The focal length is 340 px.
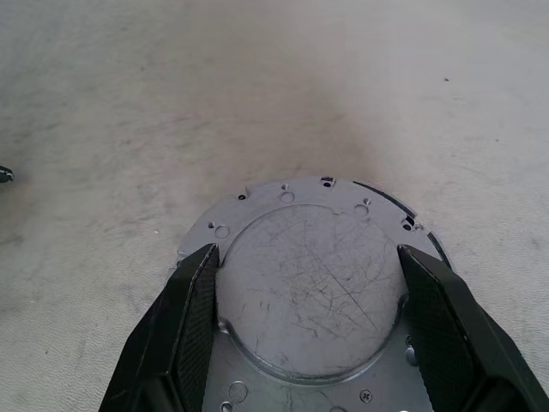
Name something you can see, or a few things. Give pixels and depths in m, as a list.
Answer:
- lid (304, 292): 0.097 m

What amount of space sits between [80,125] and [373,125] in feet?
0.569

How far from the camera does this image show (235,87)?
0.219 meters

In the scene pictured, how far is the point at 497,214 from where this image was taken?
15.4 centimetres

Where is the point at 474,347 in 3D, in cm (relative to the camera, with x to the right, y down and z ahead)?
(3.9, 2.8, 6.5)

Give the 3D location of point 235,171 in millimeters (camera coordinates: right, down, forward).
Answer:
(-19, -16, 178)

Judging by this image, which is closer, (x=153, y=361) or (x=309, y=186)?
(x=153, y=361)

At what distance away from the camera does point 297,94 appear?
0.695 ft

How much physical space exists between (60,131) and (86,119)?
0.016 metres

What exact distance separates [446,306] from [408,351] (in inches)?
0.94

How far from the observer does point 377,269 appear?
10.1cm

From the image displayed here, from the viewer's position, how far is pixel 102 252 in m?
0.152

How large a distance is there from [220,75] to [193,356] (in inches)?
7.74

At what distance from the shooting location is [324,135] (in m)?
0.189

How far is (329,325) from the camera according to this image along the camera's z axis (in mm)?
91

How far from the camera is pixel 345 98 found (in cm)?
20.7

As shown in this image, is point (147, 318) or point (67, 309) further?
point (67, 309)
